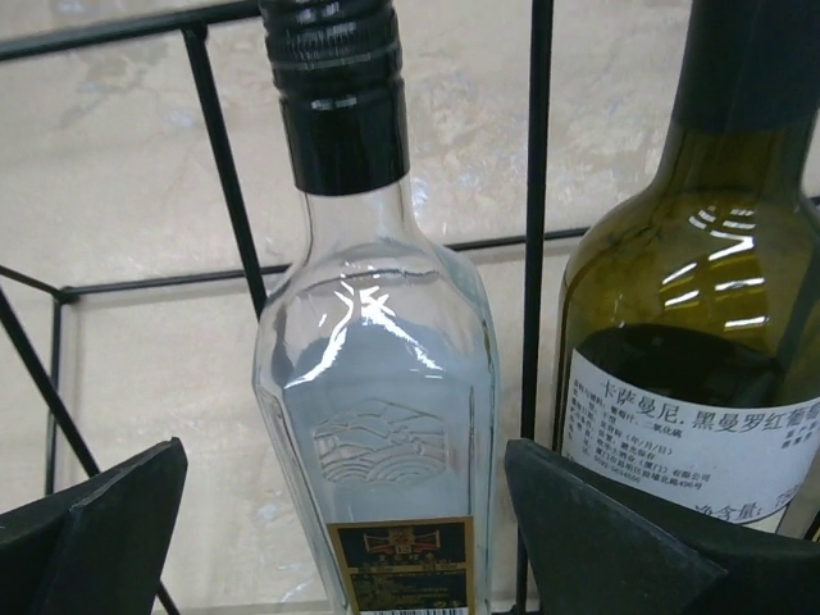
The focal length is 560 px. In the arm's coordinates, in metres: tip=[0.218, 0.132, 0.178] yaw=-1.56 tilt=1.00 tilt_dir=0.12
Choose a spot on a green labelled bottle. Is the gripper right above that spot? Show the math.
Green labelled bottle: at (716, 320)
Going straight down, the gripper lands at: (347, 451)
Error right in the image ≈ 0.093 m
Error up in the image ≈ 0.030 m
Image right, in the arm's axes = (cos(yaw), sin(yaw)) = (cos(-1.56), sin(-1.56)) = (0.011, -1.000)
Image up, in the arm's axes = (-sin(yaw), cos(yaw)) = (1.000, 0.011)
Move = error right · image right + error up · image up = 0.093 · (0.011, -1.000) + 0.030 · (1.000, 0.011) = (0.031, -0.093) m
New position = tip + move = (0.218, 0.132) + (0.031, -0.093) = (0.249, 0.039) m
Length of the move = √(0.031² + (-0.093)²) = 0.098 m
Lined up (within 0.02 m)? 0.098 ≥ 0.02, so no
